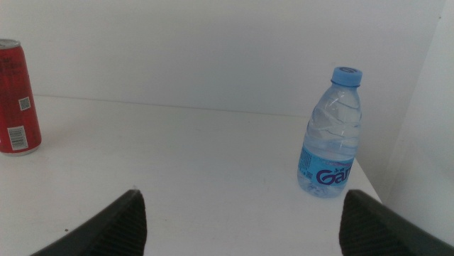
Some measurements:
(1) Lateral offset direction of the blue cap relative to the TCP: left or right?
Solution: right
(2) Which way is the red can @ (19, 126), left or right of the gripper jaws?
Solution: left
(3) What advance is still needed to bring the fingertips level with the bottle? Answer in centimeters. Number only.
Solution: 24.8
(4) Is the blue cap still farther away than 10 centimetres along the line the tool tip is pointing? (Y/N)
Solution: Y.
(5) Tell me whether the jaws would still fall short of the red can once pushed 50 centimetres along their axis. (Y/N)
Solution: N.
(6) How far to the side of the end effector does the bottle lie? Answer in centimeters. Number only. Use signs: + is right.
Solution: 11.5
